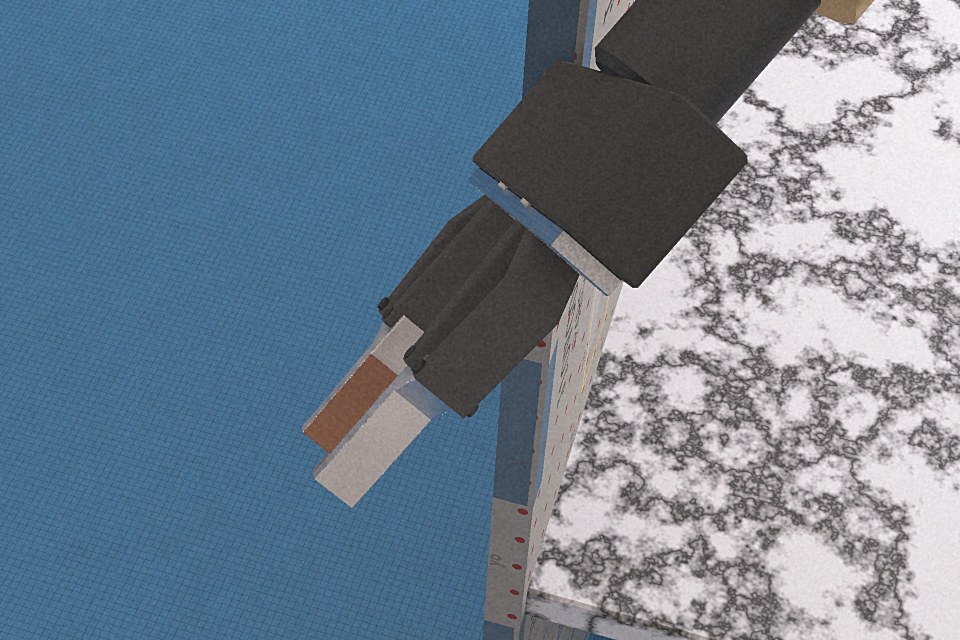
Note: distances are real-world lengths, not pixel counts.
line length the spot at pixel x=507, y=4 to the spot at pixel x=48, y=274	0.84m
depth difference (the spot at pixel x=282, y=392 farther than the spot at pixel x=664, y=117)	1.60m
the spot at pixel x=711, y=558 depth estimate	0.86m
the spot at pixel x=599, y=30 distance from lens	0.56m
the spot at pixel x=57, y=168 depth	2.23m
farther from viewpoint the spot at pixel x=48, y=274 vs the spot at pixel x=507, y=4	the spot at pixel x=507, y=4
